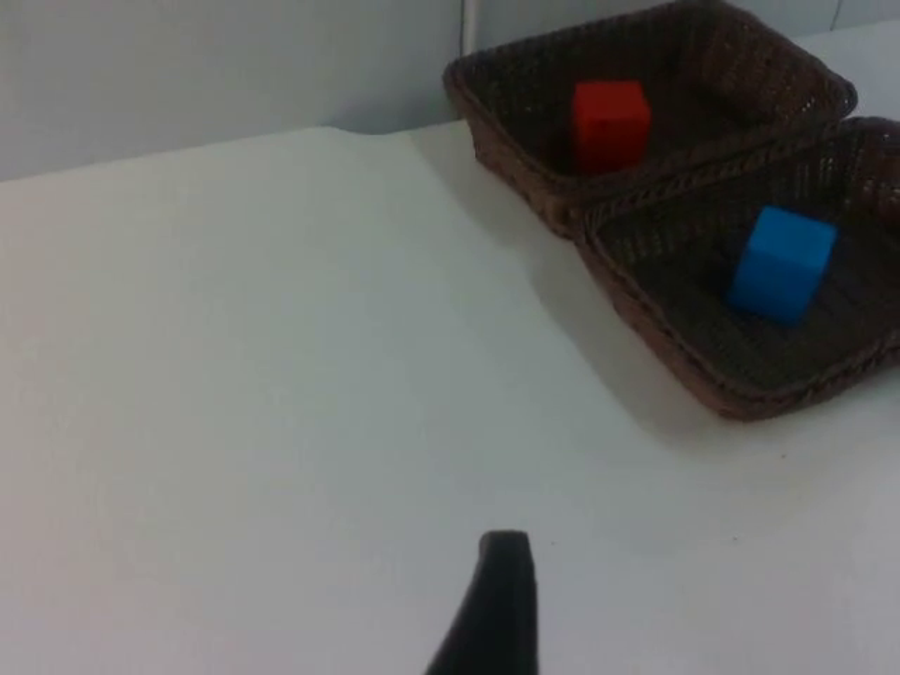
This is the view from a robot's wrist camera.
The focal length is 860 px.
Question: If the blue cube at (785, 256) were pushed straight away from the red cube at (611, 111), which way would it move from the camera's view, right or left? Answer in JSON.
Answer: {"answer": "right"}

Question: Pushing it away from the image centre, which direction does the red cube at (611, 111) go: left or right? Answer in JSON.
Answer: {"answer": "right"}

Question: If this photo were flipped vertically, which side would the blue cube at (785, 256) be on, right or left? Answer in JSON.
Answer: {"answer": "right"}

